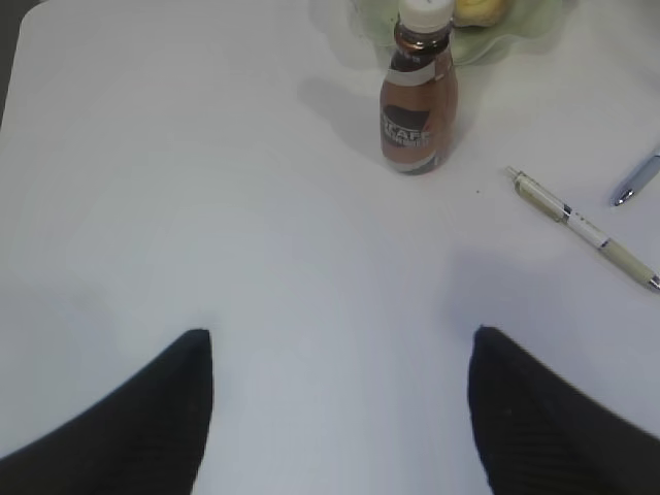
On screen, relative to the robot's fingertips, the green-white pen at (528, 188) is higher.
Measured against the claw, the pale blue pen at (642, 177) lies right.
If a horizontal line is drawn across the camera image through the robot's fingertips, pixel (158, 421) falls below it.
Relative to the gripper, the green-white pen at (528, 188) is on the right.
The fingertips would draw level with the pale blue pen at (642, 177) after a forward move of 12 inches.
